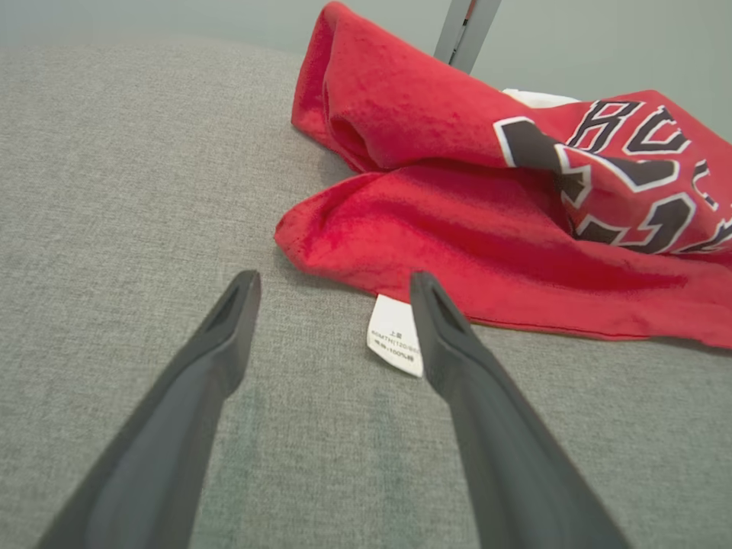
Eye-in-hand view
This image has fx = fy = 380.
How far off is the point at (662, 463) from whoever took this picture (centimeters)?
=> 16.1
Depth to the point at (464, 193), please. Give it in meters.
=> 0.178
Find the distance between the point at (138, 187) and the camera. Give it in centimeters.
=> 17.8
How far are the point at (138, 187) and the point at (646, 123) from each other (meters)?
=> 0.271
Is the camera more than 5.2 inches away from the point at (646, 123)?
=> Yes
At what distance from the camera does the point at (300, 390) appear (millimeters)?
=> 139
